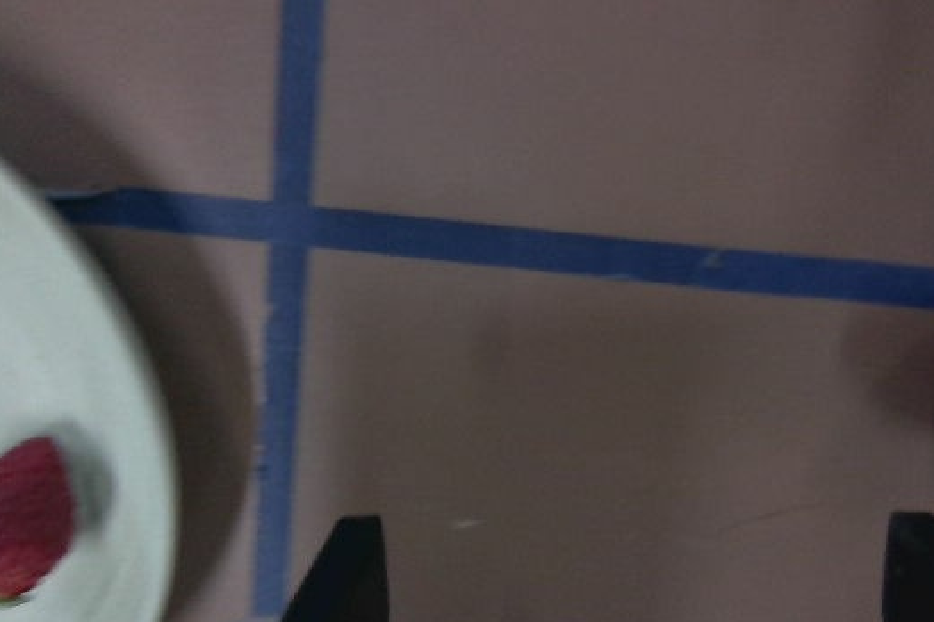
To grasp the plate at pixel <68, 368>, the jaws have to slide left.
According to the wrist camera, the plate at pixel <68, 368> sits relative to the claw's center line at 1.0 in up.
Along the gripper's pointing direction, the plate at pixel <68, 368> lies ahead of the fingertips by 1.4 in.
